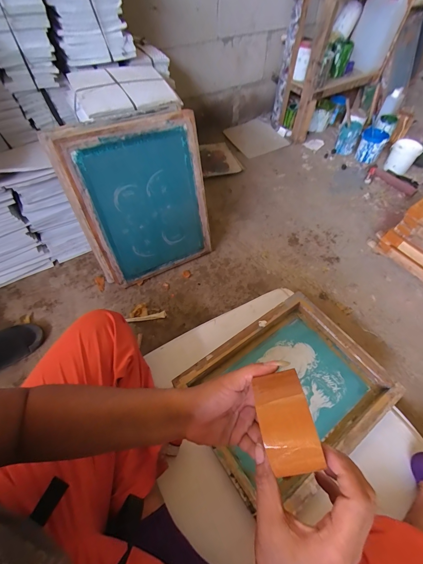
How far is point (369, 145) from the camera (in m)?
1.31
